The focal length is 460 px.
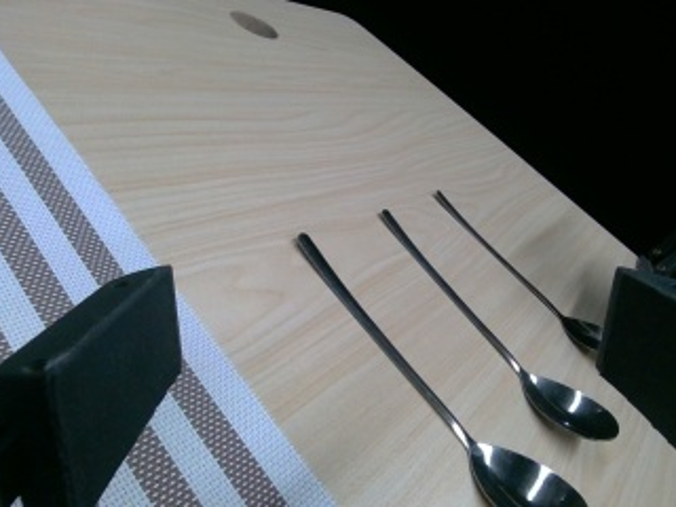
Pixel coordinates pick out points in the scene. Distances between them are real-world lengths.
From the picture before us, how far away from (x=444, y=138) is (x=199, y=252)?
1.131 feet

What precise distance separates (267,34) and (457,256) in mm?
296

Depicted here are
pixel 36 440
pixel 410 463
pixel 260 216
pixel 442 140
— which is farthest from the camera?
pixel 442 140

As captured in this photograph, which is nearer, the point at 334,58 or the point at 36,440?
the point at 36,440

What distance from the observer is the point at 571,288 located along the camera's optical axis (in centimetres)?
37.3

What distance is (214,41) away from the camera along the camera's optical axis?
1.258 feet

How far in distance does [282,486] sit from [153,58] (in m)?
0.288

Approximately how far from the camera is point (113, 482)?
135mm

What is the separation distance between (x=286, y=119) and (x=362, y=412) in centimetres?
23.2

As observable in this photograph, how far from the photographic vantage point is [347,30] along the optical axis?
602mm

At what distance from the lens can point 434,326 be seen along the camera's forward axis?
0.836 ft

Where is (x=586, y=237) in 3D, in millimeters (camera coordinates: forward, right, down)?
(477, 263, -17)

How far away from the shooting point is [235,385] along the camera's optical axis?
0.573 feet

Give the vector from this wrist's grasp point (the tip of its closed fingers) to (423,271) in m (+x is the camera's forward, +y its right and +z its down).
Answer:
(0.176, 0.042, 0.004)

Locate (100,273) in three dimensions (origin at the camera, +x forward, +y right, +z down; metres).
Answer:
(0.181, -0.093, 0.008)

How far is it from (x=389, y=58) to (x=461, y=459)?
53.5 cm

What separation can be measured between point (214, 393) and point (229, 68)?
277 mm

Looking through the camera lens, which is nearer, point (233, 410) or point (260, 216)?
point (233, 410)

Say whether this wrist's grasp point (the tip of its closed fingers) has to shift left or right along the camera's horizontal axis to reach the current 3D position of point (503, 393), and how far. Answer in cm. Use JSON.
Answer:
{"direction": "right", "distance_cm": 7.6}

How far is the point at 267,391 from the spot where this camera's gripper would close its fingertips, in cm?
9.0

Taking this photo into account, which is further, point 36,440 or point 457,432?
point 457,432

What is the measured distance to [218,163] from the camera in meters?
0.267

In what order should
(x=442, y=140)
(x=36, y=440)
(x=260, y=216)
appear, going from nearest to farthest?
(x=36, y=440)
(x=260, y=216)
(x=442, y=140)

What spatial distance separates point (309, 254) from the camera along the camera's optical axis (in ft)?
0.804

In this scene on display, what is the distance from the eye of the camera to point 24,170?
19.8 cm

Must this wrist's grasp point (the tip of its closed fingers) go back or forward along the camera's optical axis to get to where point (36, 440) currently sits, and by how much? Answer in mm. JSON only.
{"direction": "back", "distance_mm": 55}

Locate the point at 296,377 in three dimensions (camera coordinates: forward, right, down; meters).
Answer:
(0.190, -0.017, 0.051)
